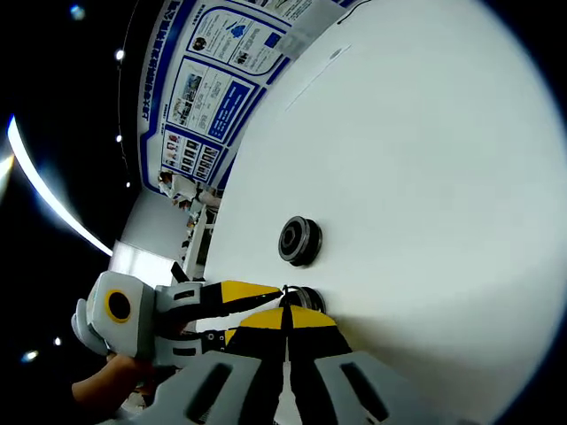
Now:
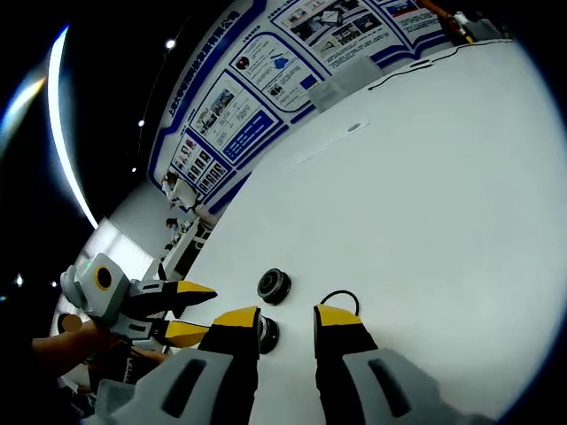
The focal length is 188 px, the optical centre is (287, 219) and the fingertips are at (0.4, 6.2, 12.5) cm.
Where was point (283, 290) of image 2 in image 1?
[314, 243]
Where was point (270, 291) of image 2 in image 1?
[296, 249]
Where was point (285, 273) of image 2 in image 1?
[311, 219]
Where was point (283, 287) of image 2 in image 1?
[313, 239]
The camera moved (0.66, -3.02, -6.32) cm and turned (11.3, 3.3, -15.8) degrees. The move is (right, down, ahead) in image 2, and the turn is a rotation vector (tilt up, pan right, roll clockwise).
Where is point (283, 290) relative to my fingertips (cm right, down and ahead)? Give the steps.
In image 1: (314, 243)
Lens distortion: small
Without the rotation = (314, 243) rotated by (-11.3, -3.3, 15.8) degrees = (291, 287)
Shift in x = 291 - 283 = 8 px, too small to triangulate
Depth by eye ≈ 20.7 cm
Right of the camera ≈ -0.4 cm
Down from the camera ≈ 8.3 cm
From the fingertips = (right, down, depth) - fingertips = (-0.4, 8.3, 20.7) - (0.4, 6.2, 12.5) = (-0.8, 2.1, 8.2) cm
Between the fingers? no
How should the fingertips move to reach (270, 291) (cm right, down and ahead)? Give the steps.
In image 1: (296, 249)
Lens distortion: small
Without the rotation = (296, 249) rotated by (-11.3, -3.3, 15.8) degrees = (271, 288)
Shift in y = 288 - 291 = -3 px, too small to triangulate
Depth by eye ≈ 20.5 cm
Right of the camera ≈ -1.9 cm
Down from the camera ≈ 8.3 cm
From the fingertips = (right, down, depth) - fingertips = (-1.9, 8.3, 20.5) - (0.4, 6.2, 12.5) = (-2.3, 2.1, 8.0) cm
Between the fingers? no
